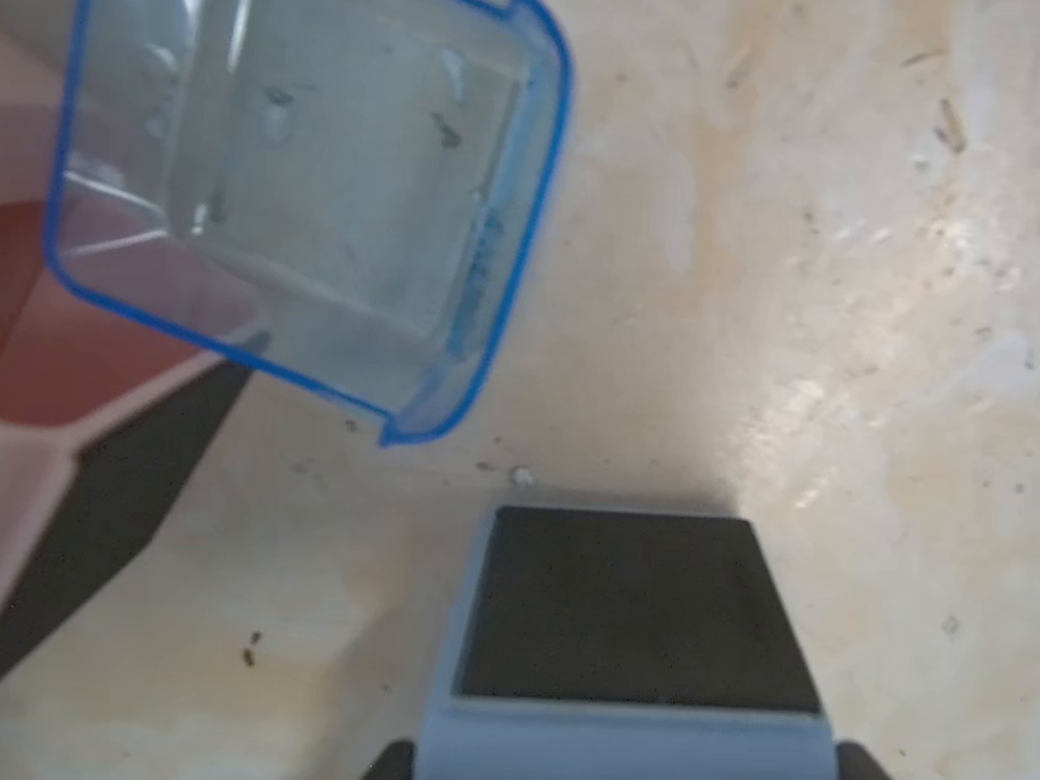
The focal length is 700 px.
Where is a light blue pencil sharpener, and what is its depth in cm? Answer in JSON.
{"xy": [618, 611], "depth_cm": 9.7}
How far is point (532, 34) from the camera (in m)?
0.102
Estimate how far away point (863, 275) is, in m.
0.115
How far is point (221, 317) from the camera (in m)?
0.105
